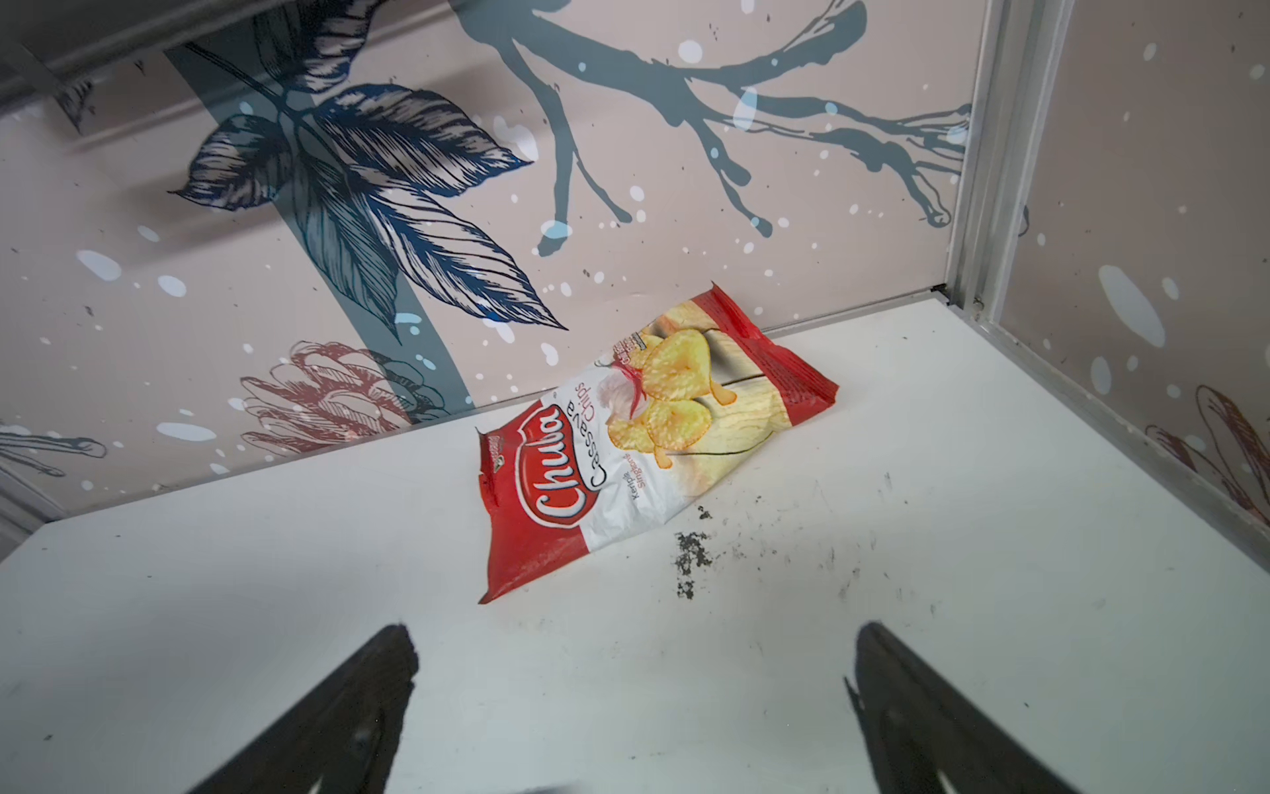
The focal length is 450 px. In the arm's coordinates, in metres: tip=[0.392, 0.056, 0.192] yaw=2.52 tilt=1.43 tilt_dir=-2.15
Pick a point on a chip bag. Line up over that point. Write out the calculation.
Chip bag: at (628, 442)
Spot straight below the gripper: below the picture
Offset right in the picture: about -0.032 m
Offset up in the picture: about 0.203 m
Picture right, in the arm's axes = (cos(yaw), sin(yaw)) = (cos(2.52), sin(2.52)) = (-0.813, 0.582)
Picture up, in the arm's axes = (-sin(yaw), cos(yaw)) = (-0.582, -0.813)
Move = offset right * picture right + offset up * picture up = -0.032 * (-0.813, 0.582) + 0.203 * (-0.582, -0.813) = (-0.092, -0.184) m
Target = tip + move = (0.392, 0.056) + (-0.092, -0.184) = (0.300, -0.128) m
Distance to move = sqrt((-0.092)^2 + (-0.184)^2) = 0.206 m
Lined up before moving (within 0.02 m)? 0.206 >= 0.02, so no
